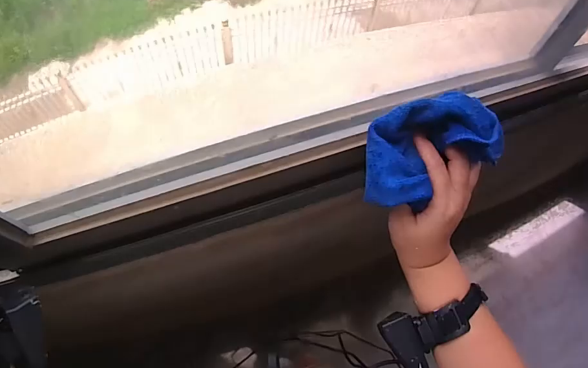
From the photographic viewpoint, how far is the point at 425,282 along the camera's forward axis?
0.374 m

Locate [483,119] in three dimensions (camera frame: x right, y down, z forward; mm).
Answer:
(162, -53, 309)

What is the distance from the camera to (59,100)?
5.077 m

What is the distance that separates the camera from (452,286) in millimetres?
366

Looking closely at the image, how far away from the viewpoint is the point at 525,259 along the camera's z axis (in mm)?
1532

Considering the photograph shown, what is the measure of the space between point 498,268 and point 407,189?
149.0 cm

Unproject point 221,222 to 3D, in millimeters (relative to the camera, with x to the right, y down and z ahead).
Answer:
(-70, 37, 380)

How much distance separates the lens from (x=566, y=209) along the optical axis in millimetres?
1673

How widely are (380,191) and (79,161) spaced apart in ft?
1.040

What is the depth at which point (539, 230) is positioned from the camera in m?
1.593

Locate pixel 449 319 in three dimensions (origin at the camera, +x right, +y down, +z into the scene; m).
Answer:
(0.153, 0.132, 0.354)

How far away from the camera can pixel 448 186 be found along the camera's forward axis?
33.4 centimetres

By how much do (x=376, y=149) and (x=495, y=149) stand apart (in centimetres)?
16.4

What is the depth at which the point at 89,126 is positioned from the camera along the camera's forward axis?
0.429 metres

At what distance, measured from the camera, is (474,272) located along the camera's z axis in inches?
60.27
